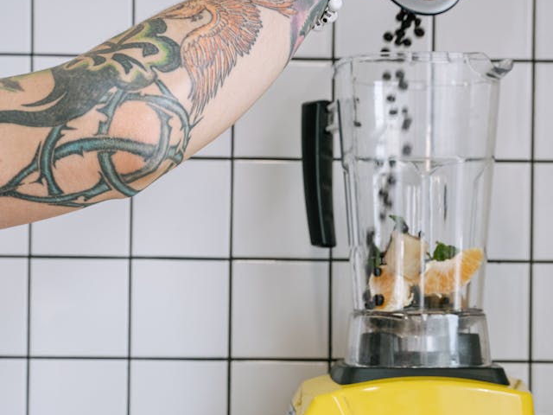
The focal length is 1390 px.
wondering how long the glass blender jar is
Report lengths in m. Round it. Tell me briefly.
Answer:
End to end, the glass blender jar spans about 0.28 metres.
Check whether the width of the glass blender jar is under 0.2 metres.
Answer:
Yes.
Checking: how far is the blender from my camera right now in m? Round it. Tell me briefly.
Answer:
The camera is separated from the blender by 1.14 metres.
